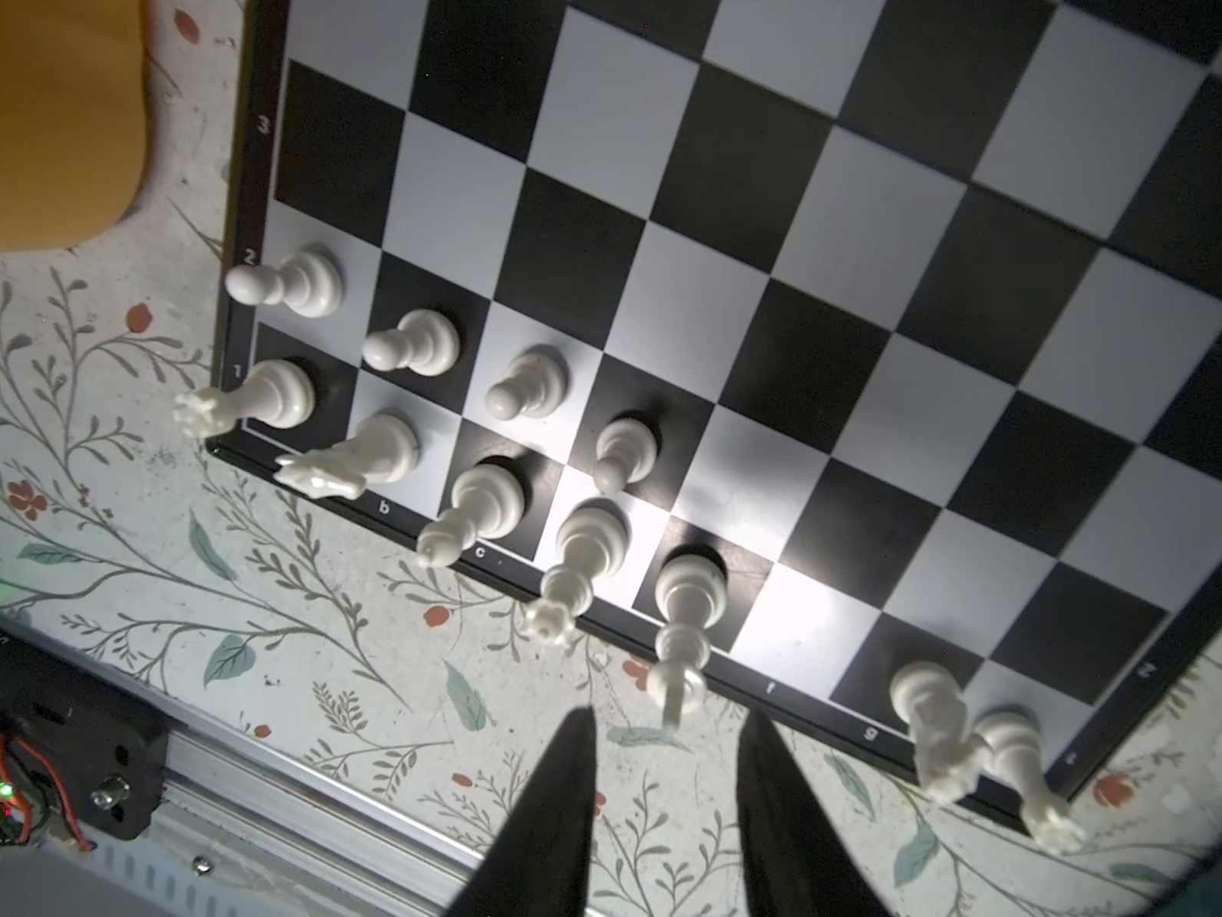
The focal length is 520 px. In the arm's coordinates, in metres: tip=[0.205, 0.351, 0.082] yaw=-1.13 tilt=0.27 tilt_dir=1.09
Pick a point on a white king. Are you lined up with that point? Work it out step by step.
White king: pixel (688, 588)
Going straight down, the gripper lands at: (675, 675)
Offset right in the picture ≈ -0.001 m
Offset up in the picture ≈ 0.004 m
Picture right, in the arm's axes = (cos(yaw), sin(yaw)) = (cos(-1.13), sin(-1.13)) = (0.427, -0.904)
Picture up, in the arm's axes = (-sin(yaw), cos(yaw)) = (0.904, 0.427)
Move = offset right × picture right + offset up × picture up = -0.001 × (0.427, -0.904) + 0.004 × (0.904, 0.427) = (0.003, 0.003) m
Target = tip + move = (0.205, 0.351) + (0.003, 0.003) = (0.208, 0.354) m
Length of the move = √(0.003² + 0.003²) = 0.004 m
Lined up (within 0.02 m)? 0.004 < 0.02, so yes
